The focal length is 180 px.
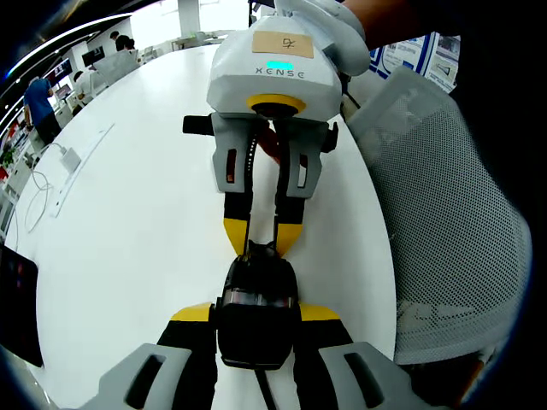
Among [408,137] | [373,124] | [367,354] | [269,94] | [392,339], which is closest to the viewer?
[367,354]

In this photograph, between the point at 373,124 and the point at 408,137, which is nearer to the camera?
the point at 408,137

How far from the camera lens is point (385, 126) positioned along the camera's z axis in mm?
262

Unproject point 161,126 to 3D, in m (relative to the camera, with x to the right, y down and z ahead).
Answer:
(-0.206, -0.179, 0.291)

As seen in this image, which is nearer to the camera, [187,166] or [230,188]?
[230,188]

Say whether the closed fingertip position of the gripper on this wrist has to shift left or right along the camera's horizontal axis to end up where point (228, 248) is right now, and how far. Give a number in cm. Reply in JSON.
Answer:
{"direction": "left", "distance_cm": 4.1}

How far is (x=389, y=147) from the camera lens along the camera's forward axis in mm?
254

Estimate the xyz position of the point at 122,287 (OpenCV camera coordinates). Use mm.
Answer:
(-165, 83, 151)

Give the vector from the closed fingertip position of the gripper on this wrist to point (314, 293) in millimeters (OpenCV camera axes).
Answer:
(46, 20, 52)

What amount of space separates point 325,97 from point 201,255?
6.90 inches

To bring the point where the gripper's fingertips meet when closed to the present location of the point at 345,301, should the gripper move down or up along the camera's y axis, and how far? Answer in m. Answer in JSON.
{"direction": "down", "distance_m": 0.032}

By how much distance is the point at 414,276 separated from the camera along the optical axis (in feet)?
0.560

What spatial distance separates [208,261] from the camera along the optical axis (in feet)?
0.582

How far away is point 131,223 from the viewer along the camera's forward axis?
191 mm

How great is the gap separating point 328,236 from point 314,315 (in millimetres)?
127

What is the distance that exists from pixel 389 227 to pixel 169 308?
0.318 m

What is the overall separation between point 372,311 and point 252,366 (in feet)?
0.496

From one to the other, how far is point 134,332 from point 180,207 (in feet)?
0.535

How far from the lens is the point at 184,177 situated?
0.228m

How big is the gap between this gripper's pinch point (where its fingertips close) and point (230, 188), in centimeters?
9.2

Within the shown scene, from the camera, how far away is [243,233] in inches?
6.23

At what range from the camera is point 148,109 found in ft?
1.105

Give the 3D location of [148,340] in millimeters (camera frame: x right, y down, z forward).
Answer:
(-122, 131, 128)

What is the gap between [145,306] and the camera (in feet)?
0.480

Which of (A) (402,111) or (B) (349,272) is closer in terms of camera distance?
(B) (349,272)

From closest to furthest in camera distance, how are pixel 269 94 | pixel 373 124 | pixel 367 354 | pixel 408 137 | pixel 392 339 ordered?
pixel 367 354 < pixel 269 94 < pixel 392 339 < pixel 408 137 < pixel 373 124

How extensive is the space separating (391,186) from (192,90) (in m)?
0.523
